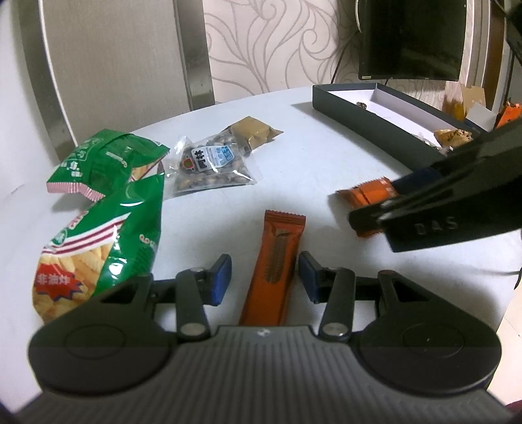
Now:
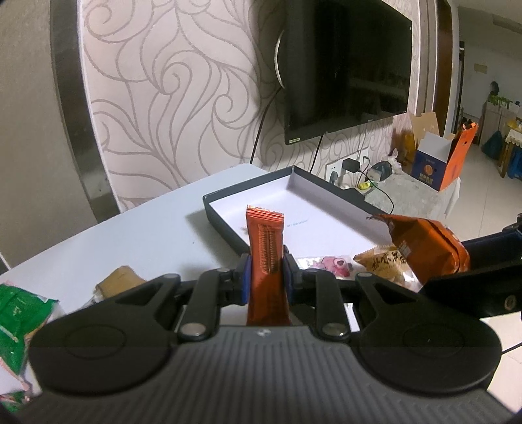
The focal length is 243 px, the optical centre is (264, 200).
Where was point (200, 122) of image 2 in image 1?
[290, 48]
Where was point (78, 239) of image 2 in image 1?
[181, 117]
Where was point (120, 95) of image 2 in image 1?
[225, 13]
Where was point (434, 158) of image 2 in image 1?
[480, 127]
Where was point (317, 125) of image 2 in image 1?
[385, 70]
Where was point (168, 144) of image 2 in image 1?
[261, 61]
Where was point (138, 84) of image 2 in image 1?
[242, 7]
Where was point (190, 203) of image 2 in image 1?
[291, 99]
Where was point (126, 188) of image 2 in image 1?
[220, 92]
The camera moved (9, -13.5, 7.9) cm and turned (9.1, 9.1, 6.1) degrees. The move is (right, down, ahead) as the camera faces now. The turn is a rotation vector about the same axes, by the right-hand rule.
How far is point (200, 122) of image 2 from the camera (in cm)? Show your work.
In image 1: (290, 48)
Lens distortion: too large to triangulate
Depth: about 55.4 cm
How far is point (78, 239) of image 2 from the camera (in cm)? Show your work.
In image 1: (181, 117)
Lens distortion: too large to triangulate
Depth: about 32.4 cm
